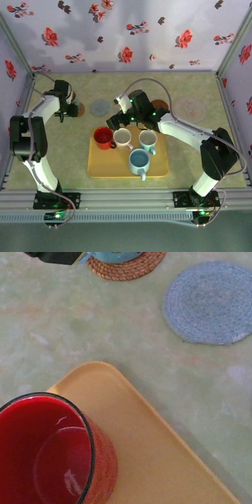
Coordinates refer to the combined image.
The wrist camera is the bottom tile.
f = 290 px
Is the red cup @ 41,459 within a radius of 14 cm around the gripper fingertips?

No

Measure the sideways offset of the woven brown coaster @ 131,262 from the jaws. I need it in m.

For the woven brown coaster @ 131,262: 0.022 m right.

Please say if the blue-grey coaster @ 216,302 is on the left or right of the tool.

For the blue-grey coaster @ 216,302, it's right.

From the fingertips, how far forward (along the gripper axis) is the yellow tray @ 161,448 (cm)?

Around 11.4 cm to go.

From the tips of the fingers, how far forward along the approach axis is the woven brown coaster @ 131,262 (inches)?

I'd say 11.4 in.

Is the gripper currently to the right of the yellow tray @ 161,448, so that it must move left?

No

